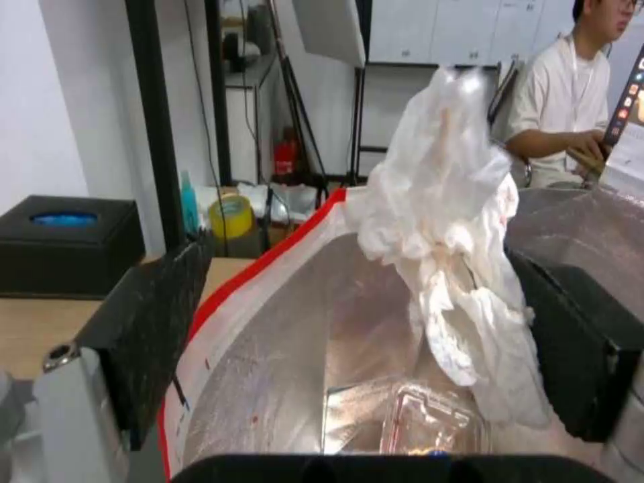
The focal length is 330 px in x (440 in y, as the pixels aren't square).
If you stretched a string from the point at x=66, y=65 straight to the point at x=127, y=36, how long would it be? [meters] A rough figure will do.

0.20 m.

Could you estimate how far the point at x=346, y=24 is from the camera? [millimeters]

1385 mm.

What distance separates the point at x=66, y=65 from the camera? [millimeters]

576 mm.

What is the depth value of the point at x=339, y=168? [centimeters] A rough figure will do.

282 cm.

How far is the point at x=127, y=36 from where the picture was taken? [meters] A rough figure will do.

0.73 m.

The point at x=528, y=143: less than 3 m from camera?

Yes.

